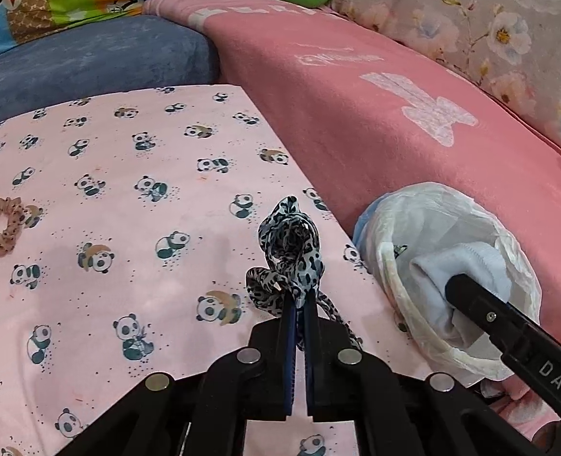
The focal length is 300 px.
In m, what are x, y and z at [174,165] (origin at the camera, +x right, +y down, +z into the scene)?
(-0.116, -0.067, 0.304)

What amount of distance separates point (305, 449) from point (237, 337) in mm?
97

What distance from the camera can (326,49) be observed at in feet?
1.813

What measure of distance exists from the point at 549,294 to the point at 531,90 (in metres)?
0.736

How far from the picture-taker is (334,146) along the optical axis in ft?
1.634

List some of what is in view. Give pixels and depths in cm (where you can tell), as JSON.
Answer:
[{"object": "bin", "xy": [434, 206], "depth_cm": 37.0}, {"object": "sock", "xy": [467, 261]}, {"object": "pink blanket", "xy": [395, 124], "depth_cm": 41.2}, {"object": "leopard-print scrunchie", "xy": [290, 254], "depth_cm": 12.8}, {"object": "blue cushion", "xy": [82, 61], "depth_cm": 46.0}, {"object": "pink panda cloth", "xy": [106, 206], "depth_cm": 25.0}]

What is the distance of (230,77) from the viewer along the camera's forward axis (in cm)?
63.6

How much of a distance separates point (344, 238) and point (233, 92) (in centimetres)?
30.8

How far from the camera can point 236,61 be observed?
590 mm

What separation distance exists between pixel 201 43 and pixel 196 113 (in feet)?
1.326

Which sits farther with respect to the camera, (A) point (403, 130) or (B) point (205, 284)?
(A) point (403, 130)

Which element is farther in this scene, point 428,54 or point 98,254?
point 428,54

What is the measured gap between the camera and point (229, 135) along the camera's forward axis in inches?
14.04

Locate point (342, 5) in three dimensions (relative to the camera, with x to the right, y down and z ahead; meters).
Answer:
(0.240, -0.910, 0.945)

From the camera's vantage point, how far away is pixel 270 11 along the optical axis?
0.703 meters

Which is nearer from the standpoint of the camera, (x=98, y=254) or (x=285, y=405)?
(x=285, y=405)

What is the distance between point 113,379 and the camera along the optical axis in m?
0.164

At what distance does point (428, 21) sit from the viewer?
0.755 meters
